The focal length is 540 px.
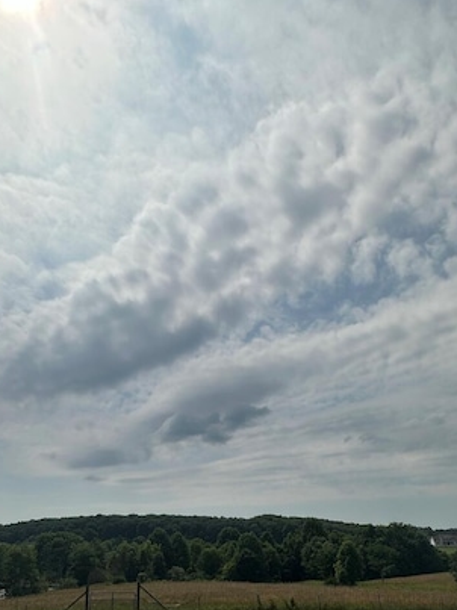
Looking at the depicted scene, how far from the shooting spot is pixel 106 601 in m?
44.0

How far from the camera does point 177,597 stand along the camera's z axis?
5106 centimetres

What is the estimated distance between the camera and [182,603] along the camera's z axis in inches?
1736

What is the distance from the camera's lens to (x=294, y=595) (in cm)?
4374

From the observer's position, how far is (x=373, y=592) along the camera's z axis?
48.3 metres

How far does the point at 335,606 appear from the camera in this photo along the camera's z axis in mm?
39454

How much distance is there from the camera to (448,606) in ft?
129

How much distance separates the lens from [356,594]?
46.9 metres

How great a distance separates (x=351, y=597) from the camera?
1732 inches
